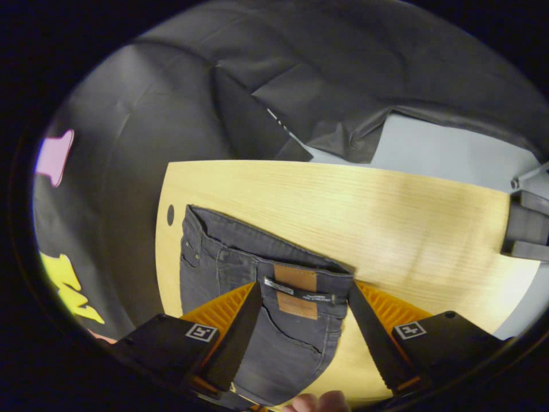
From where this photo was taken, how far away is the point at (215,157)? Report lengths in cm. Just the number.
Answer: 62.5
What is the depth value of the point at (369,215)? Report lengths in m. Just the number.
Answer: 0.128
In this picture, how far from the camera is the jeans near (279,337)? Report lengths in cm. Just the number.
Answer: 15.4
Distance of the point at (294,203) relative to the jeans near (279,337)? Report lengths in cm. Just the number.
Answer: 16.9
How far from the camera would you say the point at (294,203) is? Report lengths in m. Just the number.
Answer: 0.175
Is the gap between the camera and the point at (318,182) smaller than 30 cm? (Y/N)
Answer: Y.
